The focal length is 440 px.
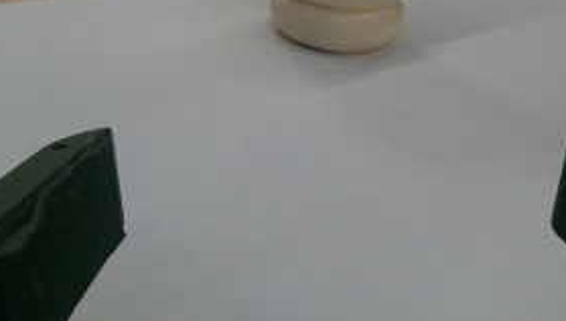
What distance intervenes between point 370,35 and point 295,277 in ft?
0.656

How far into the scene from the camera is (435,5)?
16.79 inches

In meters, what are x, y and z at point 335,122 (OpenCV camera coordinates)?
(0.031, -0.022, 0.253)

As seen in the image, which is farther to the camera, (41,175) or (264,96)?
(264,96)

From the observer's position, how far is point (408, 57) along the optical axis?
0.327m

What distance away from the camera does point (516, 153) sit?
0.243 m

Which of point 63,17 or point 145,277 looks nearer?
point 145,277

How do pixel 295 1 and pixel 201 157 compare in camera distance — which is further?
pixel 295 1

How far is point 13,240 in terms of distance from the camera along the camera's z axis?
0.063m

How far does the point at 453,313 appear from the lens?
0.163 metres

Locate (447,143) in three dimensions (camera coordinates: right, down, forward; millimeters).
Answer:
(92, -10, 245)

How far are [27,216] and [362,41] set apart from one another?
27.7cm

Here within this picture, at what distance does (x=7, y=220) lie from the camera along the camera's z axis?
2.48 inches

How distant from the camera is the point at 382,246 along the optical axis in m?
0.185

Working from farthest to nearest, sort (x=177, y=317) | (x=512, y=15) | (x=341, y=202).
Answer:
(x=512, y=15) → (x=341, y=202) → (x=177, y=317)

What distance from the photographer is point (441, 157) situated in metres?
0.235

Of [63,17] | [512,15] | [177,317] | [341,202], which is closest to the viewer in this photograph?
[177,317]

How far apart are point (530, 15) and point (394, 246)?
360 millimetres

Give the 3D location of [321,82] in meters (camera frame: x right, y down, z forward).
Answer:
(0.026, -0.052, 0.289)

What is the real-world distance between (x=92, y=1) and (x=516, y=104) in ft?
1.120

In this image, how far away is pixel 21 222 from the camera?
0.214 feet

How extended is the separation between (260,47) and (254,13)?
0.217ft

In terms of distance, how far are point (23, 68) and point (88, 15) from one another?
8.9cm
